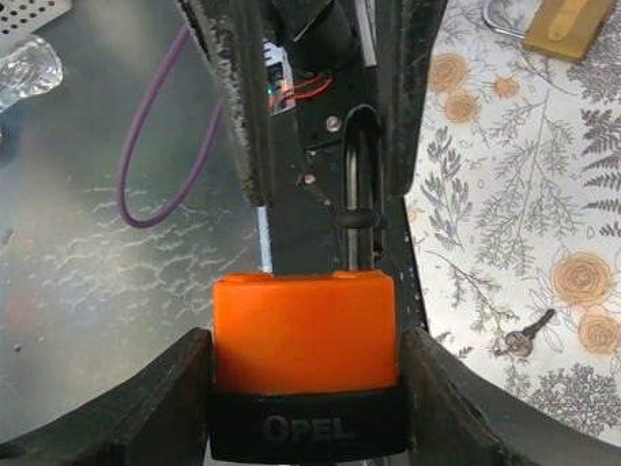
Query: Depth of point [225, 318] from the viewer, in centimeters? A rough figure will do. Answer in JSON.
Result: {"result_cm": 13}
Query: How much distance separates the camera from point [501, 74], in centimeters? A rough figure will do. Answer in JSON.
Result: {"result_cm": 50}
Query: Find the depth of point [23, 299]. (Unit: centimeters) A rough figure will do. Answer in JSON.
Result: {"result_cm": 61}
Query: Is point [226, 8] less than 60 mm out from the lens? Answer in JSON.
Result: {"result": false}
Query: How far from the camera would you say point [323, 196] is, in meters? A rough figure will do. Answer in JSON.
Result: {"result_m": 0.51}
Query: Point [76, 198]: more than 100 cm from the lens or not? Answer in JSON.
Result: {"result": false}
